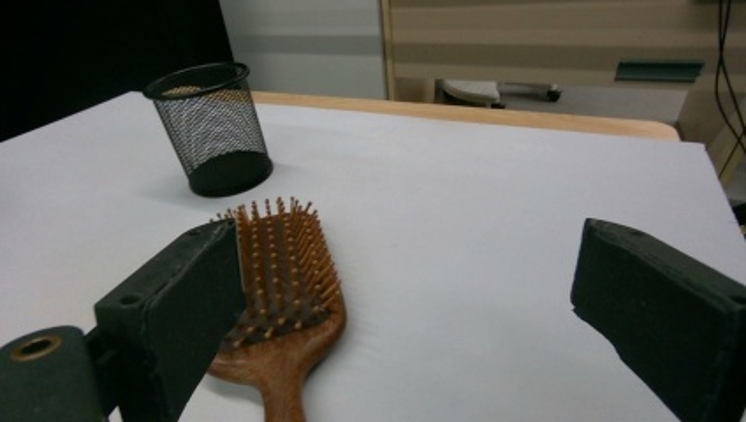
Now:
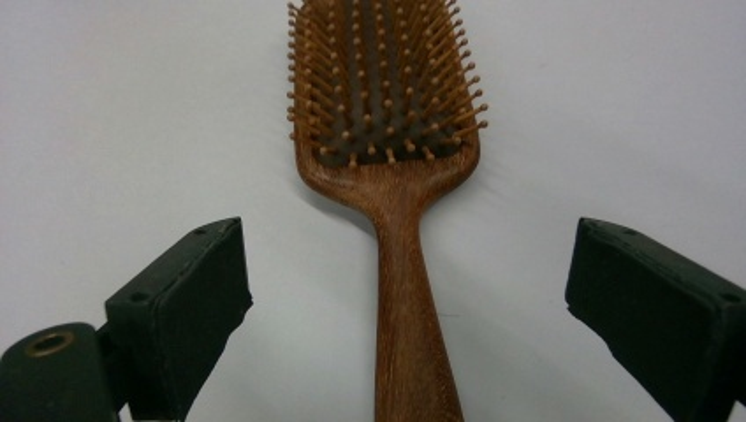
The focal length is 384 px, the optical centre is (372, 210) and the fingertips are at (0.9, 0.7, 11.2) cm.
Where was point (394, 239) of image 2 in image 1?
[276, 401]
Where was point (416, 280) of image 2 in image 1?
out of view
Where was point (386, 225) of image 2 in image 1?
[269, 391]
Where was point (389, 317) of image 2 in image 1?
out of view
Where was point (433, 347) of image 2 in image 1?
out of view
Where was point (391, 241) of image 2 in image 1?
[273, 403]
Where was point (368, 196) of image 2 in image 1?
[255, 369]
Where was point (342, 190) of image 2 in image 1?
[233, 370]
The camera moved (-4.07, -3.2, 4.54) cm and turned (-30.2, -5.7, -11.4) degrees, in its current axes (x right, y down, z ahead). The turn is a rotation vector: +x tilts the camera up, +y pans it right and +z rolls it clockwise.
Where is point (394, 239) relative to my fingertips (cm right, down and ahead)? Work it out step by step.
In image 1: (276, 401)
Lens distortion: small
With the camera's turn undone = (276, 401) rotated by (30.2, 5.7, 11.4) degrees = (311, 168)
Shift in x = 311 - 394 = -83 px
Pixels from centre = 311 - 372 = -61 px
Depth = (focal length * move right - pixels from centre * move ahead) / shift = (384 * (-4.07) - (-61) * 4.54) / (-83) = (-1562.88 - (-276.94)) / (-83) = -1285.94 / (-83) = 15.5 cm
Right of the camera = (x - centre x) * depth / focal length = (394 - 372) * 15.5 / 384 = 0.9 cm
Down from the camera = (y - centre y) * depth / focal length = (239 - 210) * 15.5 / 384 = 1.2 cm
Offset = (right, down, depth) - fingertips = (0.9, 1.2, 15.5) - (0.9, 0.7, 11.2) = (0.0, 0.5, 4.3) cm
Would closing now pinch that exact spot? no
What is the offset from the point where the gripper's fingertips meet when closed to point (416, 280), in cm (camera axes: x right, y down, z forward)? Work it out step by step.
In image 1: out of view, so can't triangulate
Depth by eye ~ 14.2 cm
Right of the camera = (x - centre x) * depth / focal length = (416 - 372) * 14.2 / 384 = 1.6 cm
Down from the camera = (y - centre y) * depth / focal length = (280 - 210) * 14.2 / 384 = 2.6 cm
Offset = (right, down, depth) - fingertips = (1.6, 2.6, 14.2) - (0.9, 0.7, 11.2) = (0.7, 1.9, 3.0) cm
Would closing now pinch that exact spot? no
